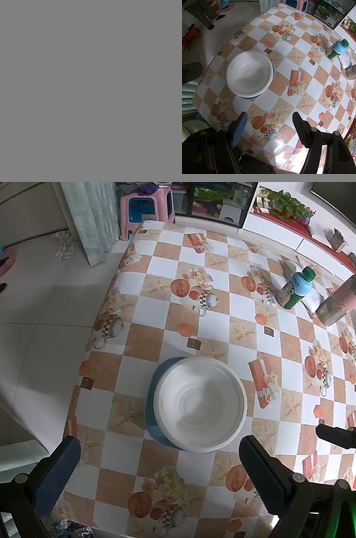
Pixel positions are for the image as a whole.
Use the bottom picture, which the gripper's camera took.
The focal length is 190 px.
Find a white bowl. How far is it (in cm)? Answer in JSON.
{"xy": [200, 404], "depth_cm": 29.2}
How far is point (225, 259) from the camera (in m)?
0.389
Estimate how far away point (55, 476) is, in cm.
7.8
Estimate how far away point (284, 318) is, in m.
0.357
